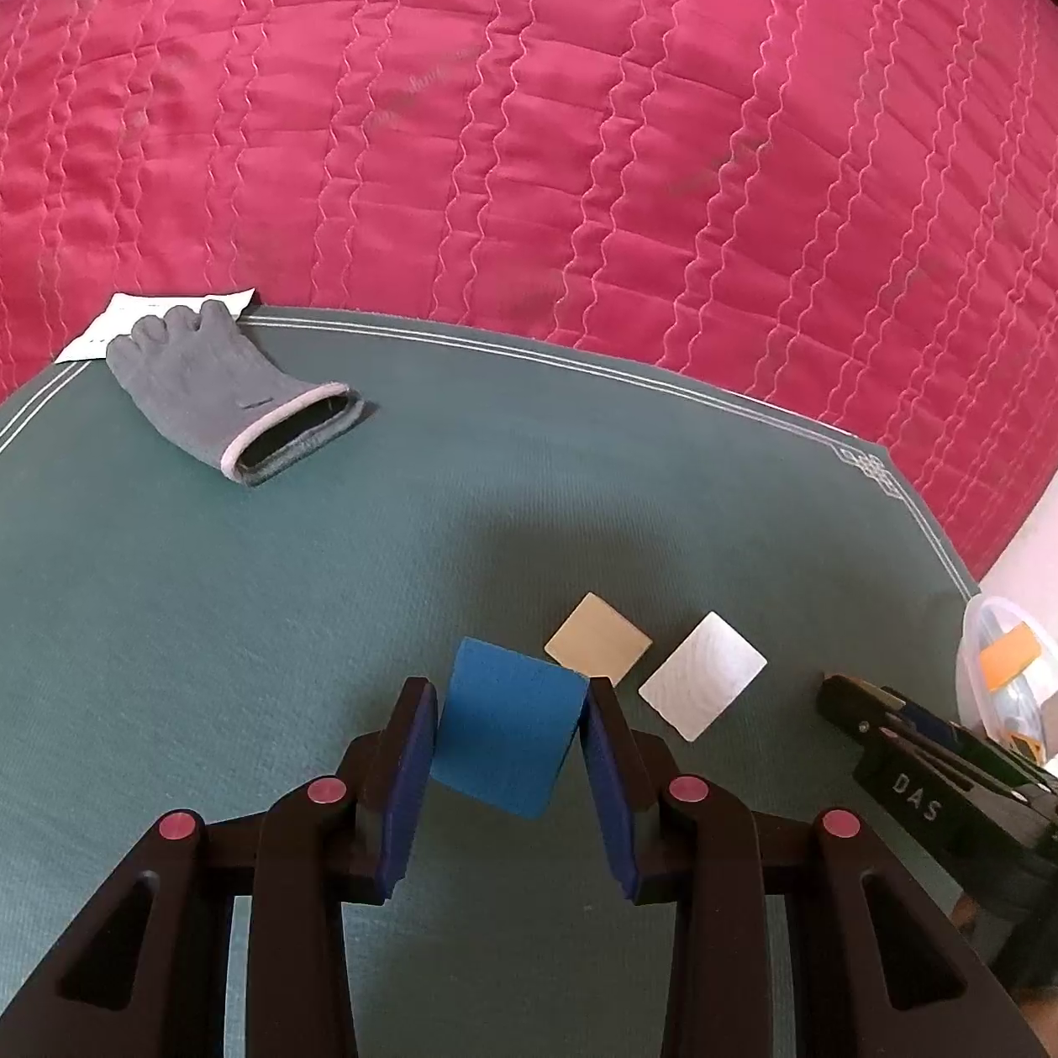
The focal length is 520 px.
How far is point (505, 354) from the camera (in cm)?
36.3
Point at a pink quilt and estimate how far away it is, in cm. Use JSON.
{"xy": [510, 134], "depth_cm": 28.5}
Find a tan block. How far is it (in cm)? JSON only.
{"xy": [598, 640], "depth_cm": 18.4}
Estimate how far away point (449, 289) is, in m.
0.37
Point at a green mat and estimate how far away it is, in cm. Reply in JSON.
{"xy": [174, 639], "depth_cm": 15.6}
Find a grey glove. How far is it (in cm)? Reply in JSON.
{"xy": [233, 386], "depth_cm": 24.0}
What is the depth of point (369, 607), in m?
0.19
